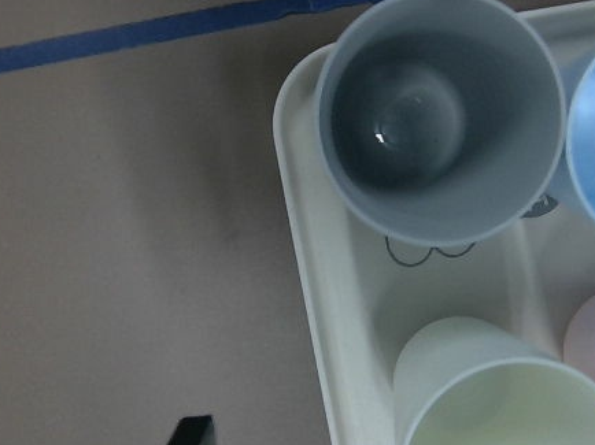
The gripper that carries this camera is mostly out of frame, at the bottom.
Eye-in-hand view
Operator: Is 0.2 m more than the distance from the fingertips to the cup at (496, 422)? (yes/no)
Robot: yes
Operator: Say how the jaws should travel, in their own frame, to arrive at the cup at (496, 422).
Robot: right: 0.044 m; down: 0.043 m; forward: 0.092 m
